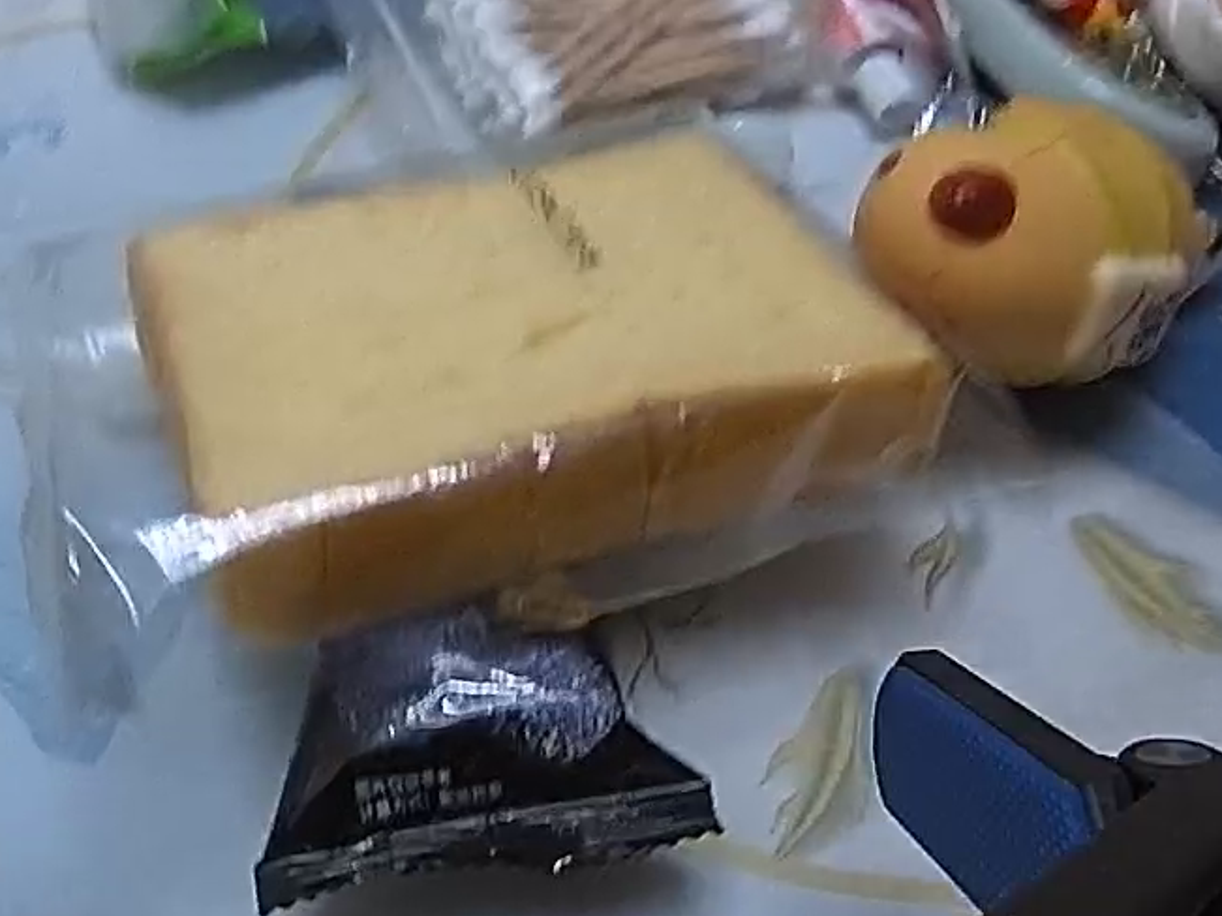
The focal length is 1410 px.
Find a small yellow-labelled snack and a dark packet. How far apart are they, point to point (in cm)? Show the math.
Small yellow-labelled snack: pixel (1040, 237), depth ~ 20.0 cm
Dark packet: pixel (457, 736), depth ~ 17.0 cm
Difference across the image ~ 11.1 cm
Depth difference = 20.0 - 17.0 = 3.0 cm
Straight-line distance = sqrt(difference across the image**2 + depth difference**2) = sqrt(11.1**2 + 3.0**2) = 11.5 cm
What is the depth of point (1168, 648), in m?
0.20
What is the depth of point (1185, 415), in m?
0.24
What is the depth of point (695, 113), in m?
0.30
